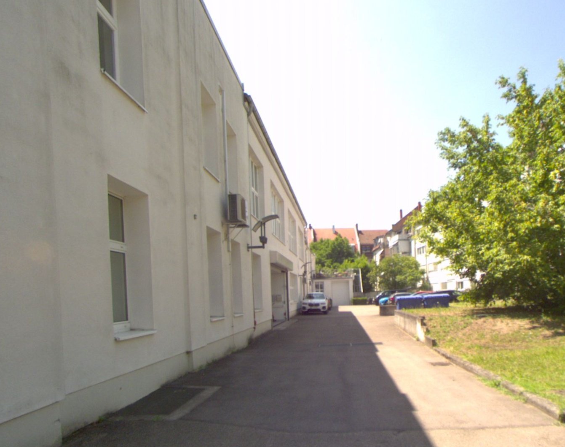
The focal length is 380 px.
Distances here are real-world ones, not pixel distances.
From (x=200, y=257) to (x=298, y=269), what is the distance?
2180cm

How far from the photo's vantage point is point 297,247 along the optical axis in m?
30.8

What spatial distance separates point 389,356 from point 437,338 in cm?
167

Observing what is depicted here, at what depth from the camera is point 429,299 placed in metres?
17.0

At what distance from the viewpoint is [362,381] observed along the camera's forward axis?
708 centimetres

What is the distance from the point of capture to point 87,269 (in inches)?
205

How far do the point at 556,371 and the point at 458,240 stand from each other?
7.82m

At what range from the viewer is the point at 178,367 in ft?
24.1

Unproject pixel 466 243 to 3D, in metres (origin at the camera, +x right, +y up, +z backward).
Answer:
(6.46, -0.65, -12.68)

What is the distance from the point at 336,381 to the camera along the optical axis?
7.23 m

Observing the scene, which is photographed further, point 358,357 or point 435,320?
point 435,320

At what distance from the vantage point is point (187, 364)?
7.71 m

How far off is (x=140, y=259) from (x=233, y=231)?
4851 mm

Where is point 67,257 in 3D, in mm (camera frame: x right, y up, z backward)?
(-2455, -447, -4916)

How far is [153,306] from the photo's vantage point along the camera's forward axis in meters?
6.68

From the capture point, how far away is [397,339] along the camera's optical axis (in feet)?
43.1

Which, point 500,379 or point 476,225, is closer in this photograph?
point 500,379

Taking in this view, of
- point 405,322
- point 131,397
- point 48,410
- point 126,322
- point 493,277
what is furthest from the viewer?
point 405,322

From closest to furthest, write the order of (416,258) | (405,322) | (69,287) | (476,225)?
1. (69,287)
2. (476,225)
3. (405,322)
4. (416,258)

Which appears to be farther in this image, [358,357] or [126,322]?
[358,357]

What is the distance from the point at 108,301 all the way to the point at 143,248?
141 cm

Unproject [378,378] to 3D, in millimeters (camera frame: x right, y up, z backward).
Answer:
(1976, -3141, -7246)

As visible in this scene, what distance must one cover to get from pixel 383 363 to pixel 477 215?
7.70 m
